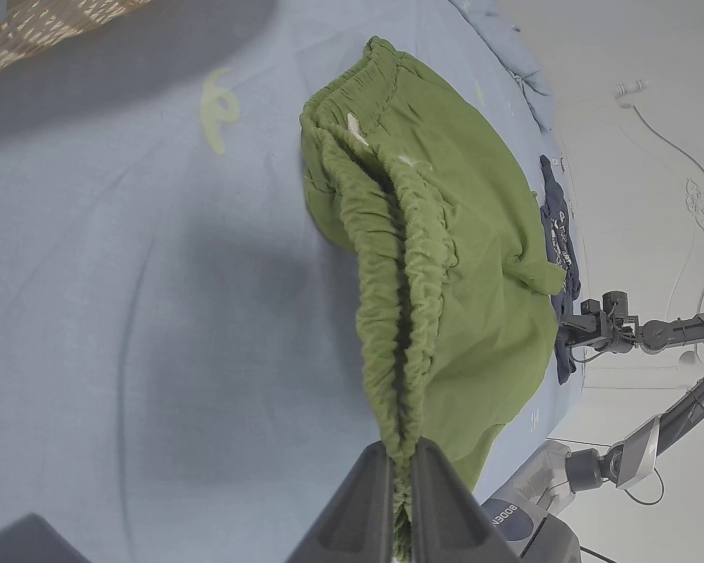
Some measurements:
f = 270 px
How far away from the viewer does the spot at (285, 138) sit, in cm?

Somewhere near 14.2 cm.

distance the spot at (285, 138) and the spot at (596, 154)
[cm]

Around 137.3 cm, point to point.

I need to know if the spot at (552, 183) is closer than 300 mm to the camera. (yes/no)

No.

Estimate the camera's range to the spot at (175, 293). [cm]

Approximately 10.1 cm.

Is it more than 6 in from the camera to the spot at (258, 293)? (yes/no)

No.

